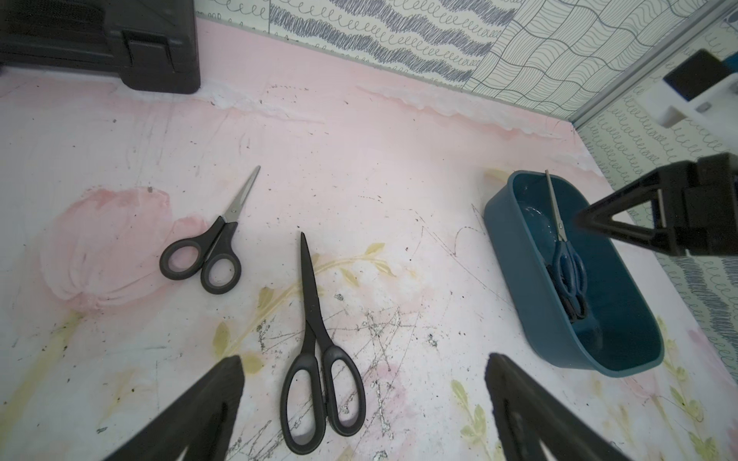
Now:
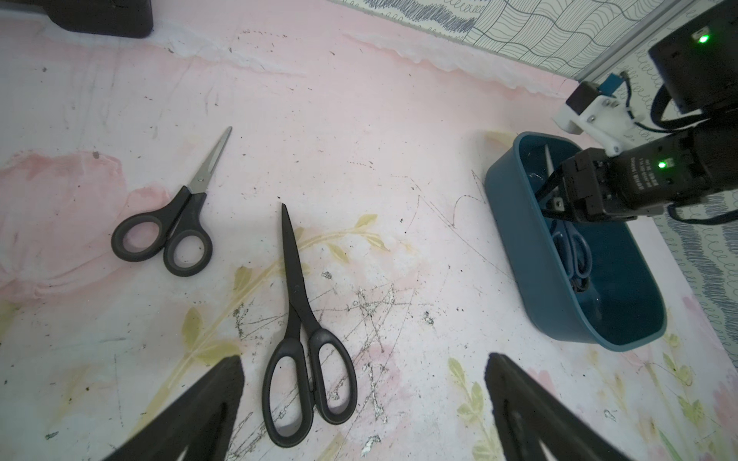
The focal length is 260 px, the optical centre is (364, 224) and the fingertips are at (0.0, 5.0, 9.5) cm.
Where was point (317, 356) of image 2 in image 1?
[330, 371]
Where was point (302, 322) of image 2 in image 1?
[316, 339]
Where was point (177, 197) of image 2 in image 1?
[213, 226]
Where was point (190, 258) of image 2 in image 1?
[222, 278]
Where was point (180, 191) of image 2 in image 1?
[216, 221]
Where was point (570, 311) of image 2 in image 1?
[566, 337]
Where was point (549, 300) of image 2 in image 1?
[546, 326]
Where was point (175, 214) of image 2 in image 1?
[211, 240]
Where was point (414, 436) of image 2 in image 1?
[419, 454]
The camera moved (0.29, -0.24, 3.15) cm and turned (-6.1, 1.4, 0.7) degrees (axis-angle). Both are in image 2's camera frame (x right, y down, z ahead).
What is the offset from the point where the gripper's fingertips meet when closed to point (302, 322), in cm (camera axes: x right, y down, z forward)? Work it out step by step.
In image 1: (316, 339)
Lens distortion: small, but non-square pixels can throw off triangulation
Depth ≈ 21.2 cm
Right of the camera ≈ -5.1 cm
Down from the camera ≈ 7.5 cm
From the fingertips = (right, down, depth) − fingertips = (-5.1, 7.5, 21.2) − (0.0, 5.0, 9.5) = (-5.1, 2.5, 11.7) cm
Between the fingers? no
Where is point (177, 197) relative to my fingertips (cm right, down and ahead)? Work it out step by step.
In image 1: (213, 226)
Lens distortion: small
Corrected for the turn = (213, 226) rotated by (6.1, -1.4, -0.7) degrees = (204, 200)
Disparity in x = 204 − 177 = 27 px
Pixels from centre = 204 − 364 = -160 px
Depth = (focal length × move right − pixels from centre × move ahead) ÷ disparity = (260 × 0.29 − (-160) × 3.15) ÷ 27 = (75.4 − (-504)) ÷ 27 = 579.4 ÷ 27 = 21.5 cm
Right of the camera = (x − centre x) × depth ÷ focal length = (177 − 364) × 21.5 ÷ 260 = -15.5 cm
Down from the camera = (y − centre y) × depth ÷ focal length = (197 − 224) × 21.5 ÷ 260 = -2.2 cm
From the fingertips = (right, down, depth) − fingertips = (-15.5, -2.2, 21.5) − (0.0, 5.0, 9.5) = (-15.5, -7.2, 12.0) cm
Between the fingers? no
